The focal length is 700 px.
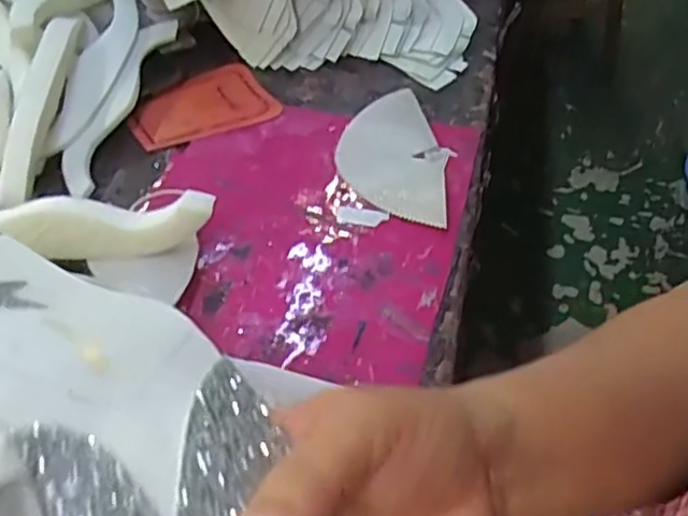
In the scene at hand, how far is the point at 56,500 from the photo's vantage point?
0.586 ft

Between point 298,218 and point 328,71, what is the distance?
178mm

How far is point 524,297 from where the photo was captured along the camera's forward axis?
1300 mm

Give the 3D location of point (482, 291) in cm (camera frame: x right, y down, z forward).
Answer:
(25.5, 6.2, 128.0)

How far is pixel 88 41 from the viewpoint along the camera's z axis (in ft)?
1.886

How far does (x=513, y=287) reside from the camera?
1.308 meters

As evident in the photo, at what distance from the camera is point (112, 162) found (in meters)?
0.516

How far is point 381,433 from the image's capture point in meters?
0.209

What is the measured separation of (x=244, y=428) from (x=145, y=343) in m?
0.043

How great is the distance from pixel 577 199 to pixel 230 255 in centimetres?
119.0

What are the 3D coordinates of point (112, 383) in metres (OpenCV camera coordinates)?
(-0.069, 0.037, 0.212)

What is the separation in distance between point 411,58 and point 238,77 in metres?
0.149

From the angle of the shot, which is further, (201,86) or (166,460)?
(201,86)

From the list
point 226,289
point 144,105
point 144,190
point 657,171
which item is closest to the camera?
point 226,289

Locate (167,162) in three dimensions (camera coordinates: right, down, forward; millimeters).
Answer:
(-130, -70, 522)

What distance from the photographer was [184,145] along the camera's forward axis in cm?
53.7

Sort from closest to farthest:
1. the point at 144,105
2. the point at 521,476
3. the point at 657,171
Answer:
the point at 521,476, the point at 144,105, the point at 657,171

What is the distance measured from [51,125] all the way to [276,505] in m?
0.410

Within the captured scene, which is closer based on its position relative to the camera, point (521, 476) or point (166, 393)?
point (166, 393)

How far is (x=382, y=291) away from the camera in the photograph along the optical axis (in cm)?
43.7

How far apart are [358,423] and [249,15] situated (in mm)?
454

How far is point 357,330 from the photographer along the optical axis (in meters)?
0.419

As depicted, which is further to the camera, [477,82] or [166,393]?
[477,82]
